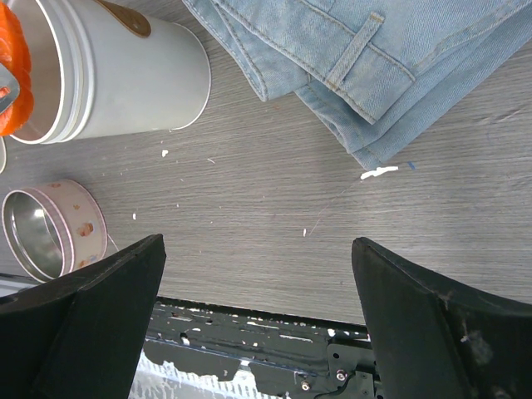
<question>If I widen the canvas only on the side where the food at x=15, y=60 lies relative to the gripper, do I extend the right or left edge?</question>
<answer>left</answer>
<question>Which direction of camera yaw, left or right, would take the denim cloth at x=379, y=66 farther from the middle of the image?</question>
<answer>left</answer>
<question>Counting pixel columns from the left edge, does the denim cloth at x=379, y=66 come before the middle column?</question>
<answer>no</answer>
